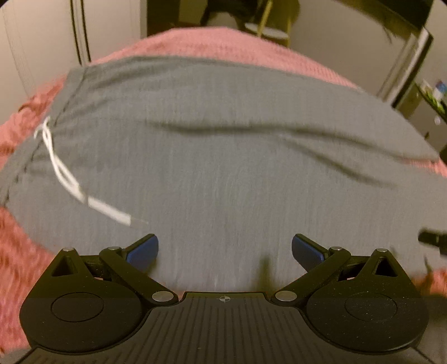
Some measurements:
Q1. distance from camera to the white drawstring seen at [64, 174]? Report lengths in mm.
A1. 195 mm, roughly.

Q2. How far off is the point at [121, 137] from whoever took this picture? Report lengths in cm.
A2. 23.2 cm or so.

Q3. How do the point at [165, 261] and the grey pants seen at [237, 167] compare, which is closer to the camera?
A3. The point at [165, 261] is closer to the camera.

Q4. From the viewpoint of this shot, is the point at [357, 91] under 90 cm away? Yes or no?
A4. Yes.

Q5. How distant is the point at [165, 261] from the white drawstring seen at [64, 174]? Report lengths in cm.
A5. Close to 16.4 cm.

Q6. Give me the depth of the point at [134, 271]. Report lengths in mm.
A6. Its depth is about 73 mm.

